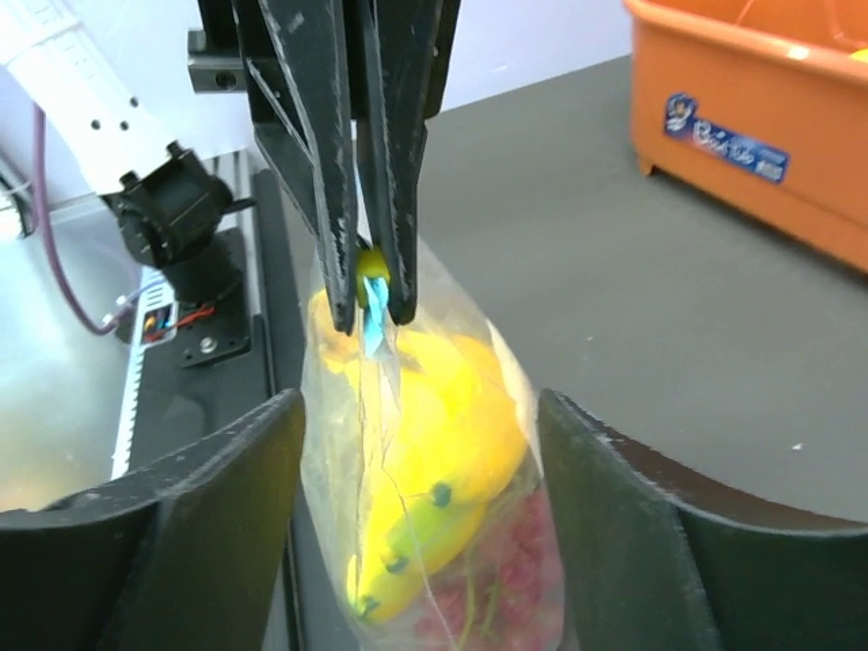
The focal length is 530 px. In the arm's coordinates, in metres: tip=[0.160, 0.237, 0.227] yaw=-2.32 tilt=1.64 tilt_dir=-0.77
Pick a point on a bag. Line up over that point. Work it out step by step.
Bag: at (423, 471)
Where the gripper would land: (420, 402)
Gap right in the image ≈ -0.006 m
Gap up in the image ≈ 0.004 m
Image right, in the arm's axes = (cos(yaw), sin(yaw)) = (cos(-2.32), sin(-2.32)) = (-0.681, -0.732)
Image up, in the arm's axes = (-sin(yaw), cos(yaw)) = (0.732, -0.681)
Move = gap right · image right + gap up · image up = -0.006 · (-0.681, -0.732) + 0.004 · (0.732, -0.681) = (0.007, 0.002) m
New position = tip + move = (0.160, 0.237) + (0.007, 0.002) = (0.167, 0.239) m
Distance to move = √(0.007² + 0.002²) = 0.007 m
Lined up to begin with (within 0.02 m)? 0.007 < 0.02, so yes
